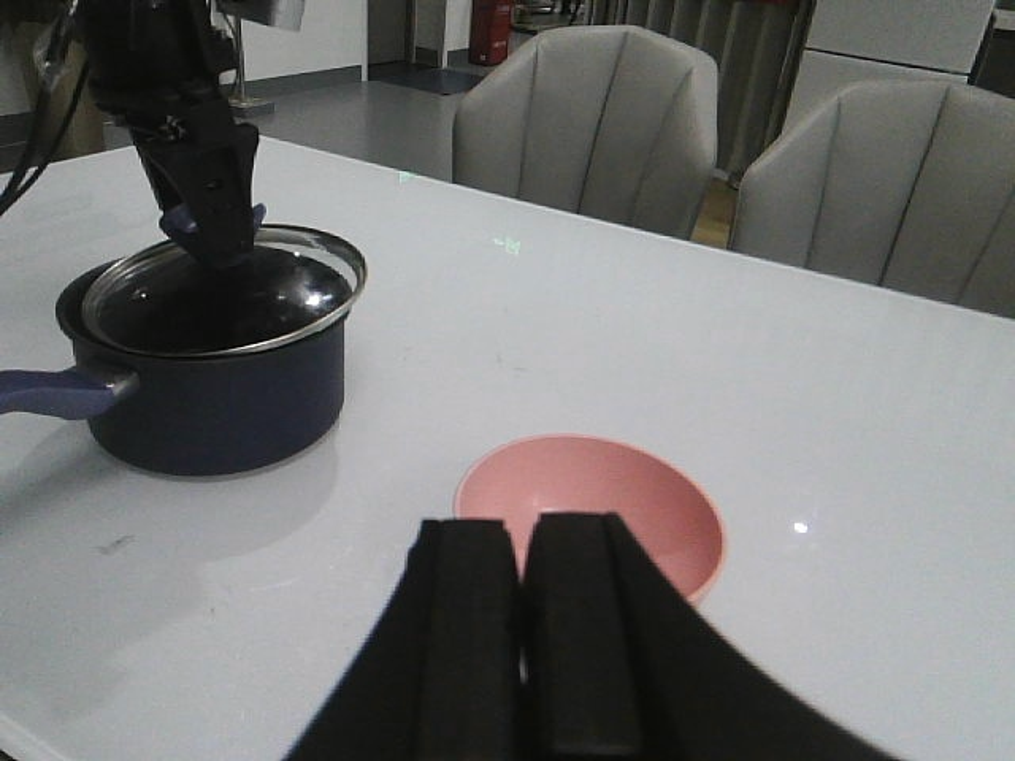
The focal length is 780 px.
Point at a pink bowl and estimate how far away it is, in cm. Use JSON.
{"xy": [559, 471], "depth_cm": 44.7}
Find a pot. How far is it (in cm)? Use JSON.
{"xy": [187, 387], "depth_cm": 43.4}
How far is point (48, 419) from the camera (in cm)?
50.9
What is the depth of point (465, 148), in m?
1.412
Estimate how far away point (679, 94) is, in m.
1.320
